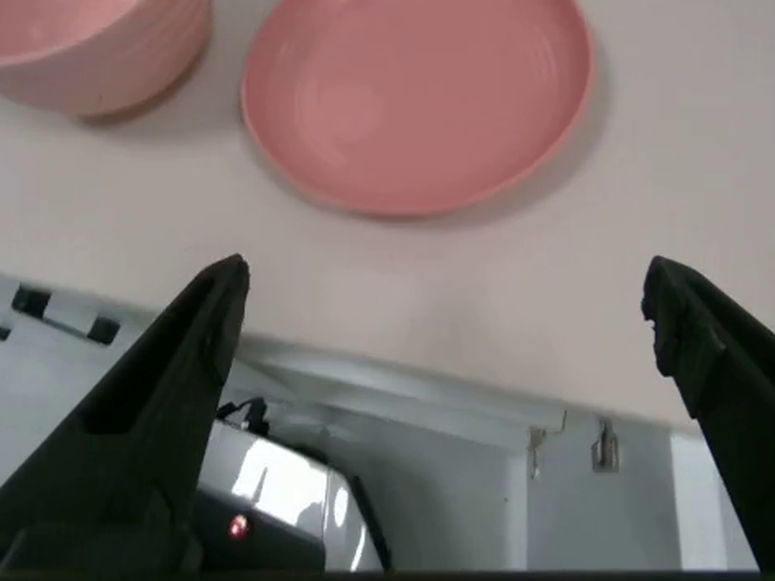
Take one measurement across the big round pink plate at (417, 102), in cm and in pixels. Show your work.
True span ≈ 16.6 cm
Endpoints: (243, 102), (586, 102)
Span in pixels = 586 - 243 = 343 px
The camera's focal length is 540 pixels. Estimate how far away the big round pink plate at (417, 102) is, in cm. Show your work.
Depth = focal length * true span / span in pixels = 540 * 16.6 / 343 = 26.1 cm
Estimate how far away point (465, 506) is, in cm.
92.3
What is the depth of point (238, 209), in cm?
26.7
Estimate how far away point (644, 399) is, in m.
0.210
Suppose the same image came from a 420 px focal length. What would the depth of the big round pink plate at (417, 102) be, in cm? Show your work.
Depth = focal length * true span / span in pixels = 420 * 16.6 / 343 = 20.3 cm
